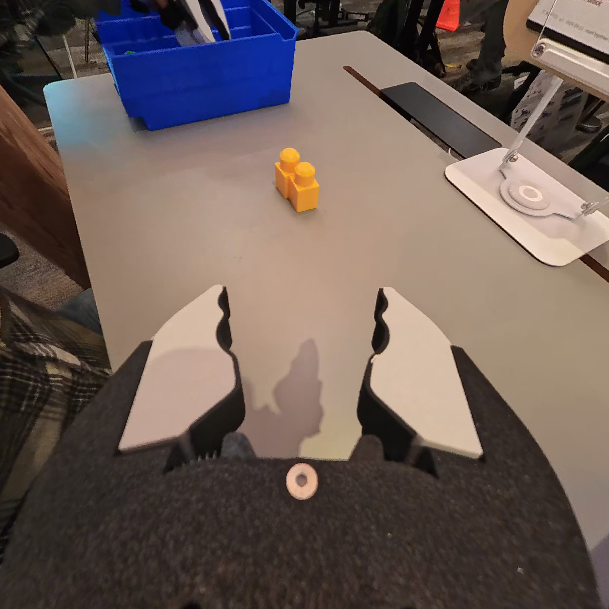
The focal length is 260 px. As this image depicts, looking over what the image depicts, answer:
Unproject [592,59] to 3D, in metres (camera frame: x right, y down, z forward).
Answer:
(0.299, -0.255, 0.266)

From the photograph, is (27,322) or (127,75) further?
(127,75)

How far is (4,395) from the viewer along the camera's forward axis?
0.657 ft

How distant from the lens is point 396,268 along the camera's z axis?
332 millimetres

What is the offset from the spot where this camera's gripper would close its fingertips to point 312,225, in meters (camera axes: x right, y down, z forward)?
(0.011, -0.101, 0.214)

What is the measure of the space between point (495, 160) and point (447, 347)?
523mm

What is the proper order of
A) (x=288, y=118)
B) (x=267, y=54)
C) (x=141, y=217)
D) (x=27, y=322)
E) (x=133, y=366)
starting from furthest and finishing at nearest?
(x=288, y=118) > (x=267, y=54) > (x=141, y=217) > (x=27, y=322) > (x=133, y=366)

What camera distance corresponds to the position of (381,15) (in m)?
1.95

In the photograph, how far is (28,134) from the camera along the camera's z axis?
1.948 feet

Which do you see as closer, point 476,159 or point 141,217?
point 141,217

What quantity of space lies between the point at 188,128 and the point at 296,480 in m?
0.56

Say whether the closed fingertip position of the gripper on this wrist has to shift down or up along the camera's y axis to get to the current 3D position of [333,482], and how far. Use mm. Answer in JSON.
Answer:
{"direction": "down", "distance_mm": 43}

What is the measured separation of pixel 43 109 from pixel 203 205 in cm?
224.1

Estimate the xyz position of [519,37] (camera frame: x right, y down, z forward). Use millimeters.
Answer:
(257, -319, 305)

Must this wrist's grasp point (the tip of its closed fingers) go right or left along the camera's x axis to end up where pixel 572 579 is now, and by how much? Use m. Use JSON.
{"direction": "right", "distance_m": 0.044}

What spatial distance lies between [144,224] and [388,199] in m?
0.35

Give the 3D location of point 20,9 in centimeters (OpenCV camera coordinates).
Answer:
(-34.1, -35.5, 30.7)

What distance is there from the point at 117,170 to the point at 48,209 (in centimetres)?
46.0

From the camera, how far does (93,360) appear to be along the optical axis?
328mm

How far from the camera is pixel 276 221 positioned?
0.36 meters

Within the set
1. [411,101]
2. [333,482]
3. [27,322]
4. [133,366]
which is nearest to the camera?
[333,482]

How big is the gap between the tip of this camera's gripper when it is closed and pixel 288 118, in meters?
0.47

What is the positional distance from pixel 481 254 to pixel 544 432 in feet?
0.71

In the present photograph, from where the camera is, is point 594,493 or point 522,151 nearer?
point 594,493

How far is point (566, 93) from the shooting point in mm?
1156

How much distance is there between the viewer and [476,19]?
8.962 feet

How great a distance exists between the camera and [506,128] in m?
0.50
